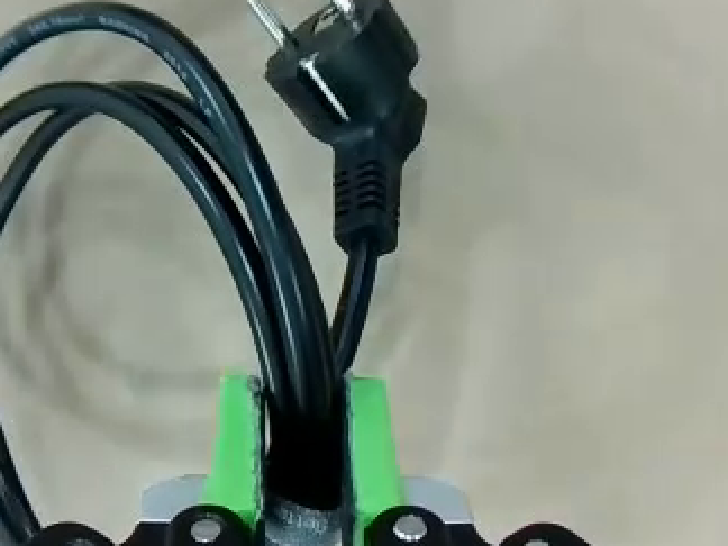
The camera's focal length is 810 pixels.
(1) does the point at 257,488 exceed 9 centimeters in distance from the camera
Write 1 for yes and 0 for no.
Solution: 1
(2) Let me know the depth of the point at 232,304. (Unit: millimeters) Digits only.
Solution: 246
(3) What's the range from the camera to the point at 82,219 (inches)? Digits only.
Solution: 9.7
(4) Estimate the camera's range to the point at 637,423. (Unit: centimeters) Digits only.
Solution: 24.0
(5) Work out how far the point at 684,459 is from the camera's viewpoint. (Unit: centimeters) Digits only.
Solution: 24.0
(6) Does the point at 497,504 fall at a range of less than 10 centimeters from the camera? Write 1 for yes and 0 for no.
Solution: 0
